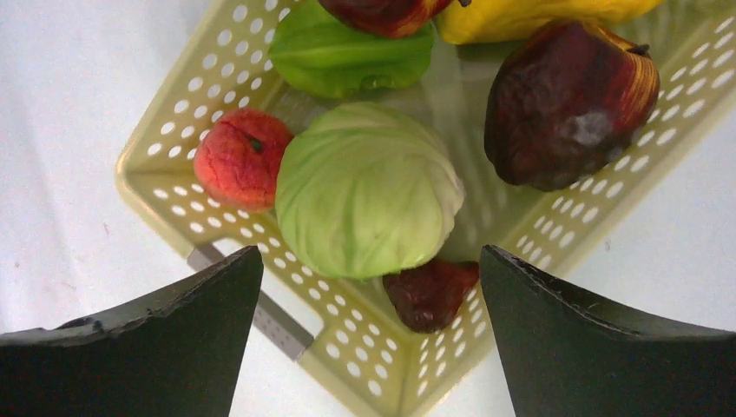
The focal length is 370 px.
Where, right or left, would the basket @ (200, 87) be in a left-right mirrored copy of the picture? Format: JSON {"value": "right"}
Which direction, left or right, would you tug the basket @ (200, 87) to get it farther from the middle of the image? Format: JSON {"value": "left"}
